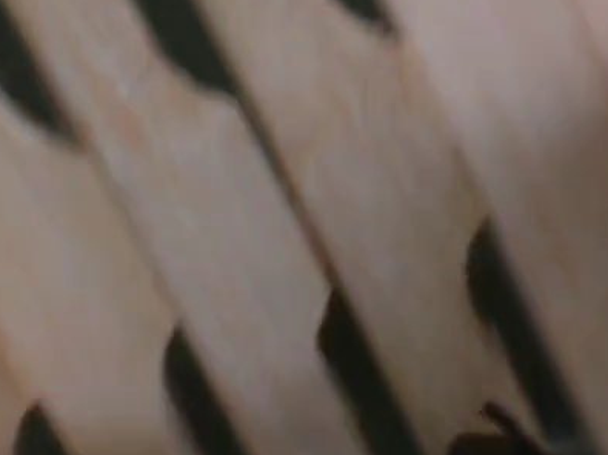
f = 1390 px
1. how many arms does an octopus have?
An octopus has eight arms.
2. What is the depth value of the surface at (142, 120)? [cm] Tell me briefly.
In this image, the depth of the surface at (142, 120) is roughly 12.4 cm.
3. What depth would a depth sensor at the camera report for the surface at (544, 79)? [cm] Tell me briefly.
In camera coordinates, the surface at (544, 79) has a depth of 12.6 cm.
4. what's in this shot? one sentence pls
A blurry close-up of pale, wood-like slats running diagonally, with dark gaps between them and a small dark object at the bottom edge.
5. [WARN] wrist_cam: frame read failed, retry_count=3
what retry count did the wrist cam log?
3 retries
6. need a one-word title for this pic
Slats
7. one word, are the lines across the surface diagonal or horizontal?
Diagonal
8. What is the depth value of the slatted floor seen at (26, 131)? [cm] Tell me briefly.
Looking through the camera, the slatted floor seen at (26, 131) is about 12.3 cm away.
